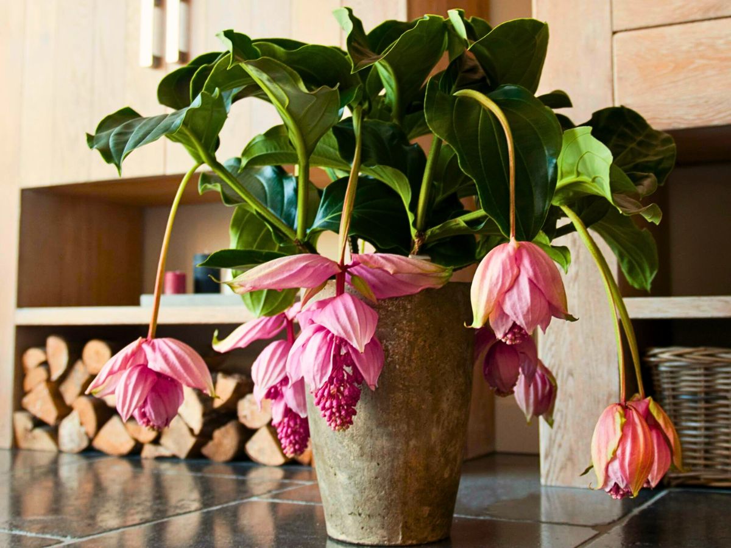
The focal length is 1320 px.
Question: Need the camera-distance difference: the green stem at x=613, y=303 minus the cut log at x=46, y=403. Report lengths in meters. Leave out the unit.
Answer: -1.41

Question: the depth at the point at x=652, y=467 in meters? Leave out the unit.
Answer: 1.52

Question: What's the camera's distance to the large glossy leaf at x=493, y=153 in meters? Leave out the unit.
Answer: 1.58

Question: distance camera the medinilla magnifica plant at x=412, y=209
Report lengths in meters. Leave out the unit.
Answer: 1.71

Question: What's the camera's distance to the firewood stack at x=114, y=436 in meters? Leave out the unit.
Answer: 2.87

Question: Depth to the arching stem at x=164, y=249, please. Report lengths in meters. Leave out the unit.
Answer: 1.66

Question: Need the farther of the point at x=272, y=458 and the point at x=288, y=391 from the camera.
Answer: point at x=272, y=458

